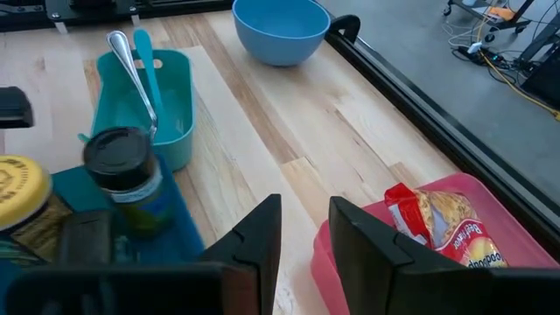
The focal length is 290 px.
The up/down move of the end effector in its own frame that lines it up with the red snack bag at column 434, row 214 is 2.4 inches down.
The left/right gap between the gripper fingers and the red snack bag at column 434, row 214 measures 4.3 inches to the right.
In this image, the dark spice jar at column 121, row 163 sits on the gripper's left.
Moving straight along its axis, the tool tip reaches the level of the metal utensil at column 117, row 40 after 10.6 inches.
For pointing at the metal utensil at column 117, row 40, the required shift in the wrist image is up.
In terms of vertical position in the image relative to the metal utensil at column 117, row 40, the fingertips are further down.
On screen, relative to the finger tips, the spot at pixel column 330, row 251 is lower.
